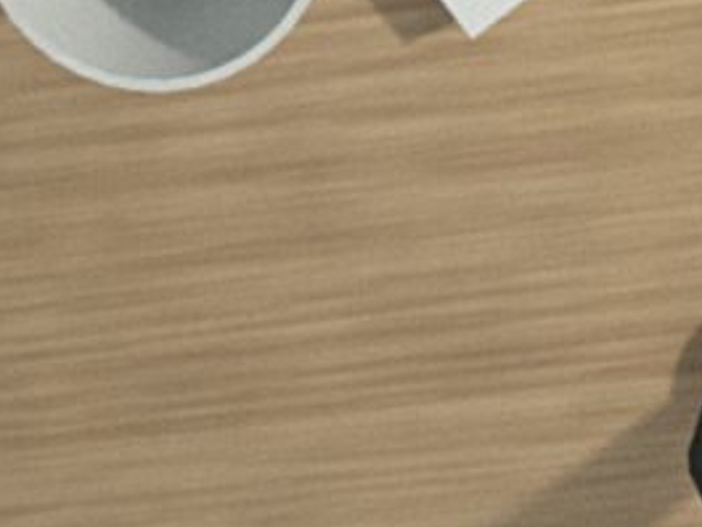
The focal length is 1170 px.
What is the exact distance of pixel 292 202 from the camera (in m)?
0.442

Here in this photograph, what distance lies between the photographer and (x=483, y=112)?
17.03 inches

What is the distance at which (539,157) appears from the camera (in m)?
0.445

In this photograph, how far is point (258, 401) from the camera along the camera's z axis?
19.18 inches

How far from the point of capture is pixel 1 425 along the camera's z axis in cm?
47.8
